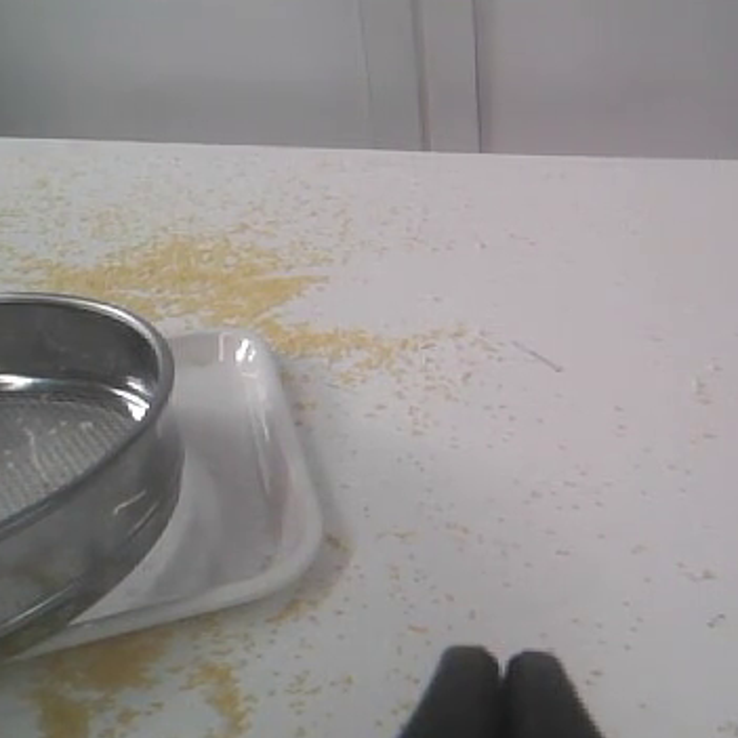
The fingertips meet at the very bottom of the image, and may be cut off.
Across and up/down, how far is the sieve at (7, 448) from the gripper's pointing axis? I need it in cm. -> The gripper should go 20.2 cm left and 8.0 cm down.
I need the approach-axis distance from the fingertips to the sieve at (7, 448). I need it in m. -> That'd be 0.308 m.
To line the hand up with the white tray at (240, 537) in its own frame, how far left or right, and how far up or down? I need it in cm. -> Shift 9.5 cm left and 9.7 cm down.
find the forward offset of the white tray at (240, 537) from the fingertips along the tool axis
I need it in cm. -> Looks like 25.6 cm.
